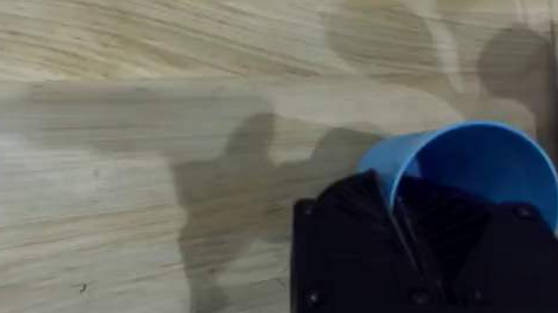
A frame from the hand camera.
How far away from the viewer does the surface at (551, 133) sit? Report lengths in mm. Return JSON.
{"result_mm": 344}
Give me the depth of the surface at (38, 135). Report lengths in mm. Return JSON.
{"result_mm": 218}
Which one's nearer, the surface at (244, 176) or the surface at (423, 118)? Return JSON.
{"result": "surface at (244, 176)"}
Of the surface at (340, 69) and the surface at (390, 260), which lies nearer to the camera? Return JSON.
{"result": "surface at (390, 260)"}
Less than 90 mm between the lens and the surface at (0, 7)? Return JSON.
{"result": false}
Say how far the surface at (340, 69) is from the surface at (38, 135). Report lengths in mm. Return JSON.
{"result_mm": 181}
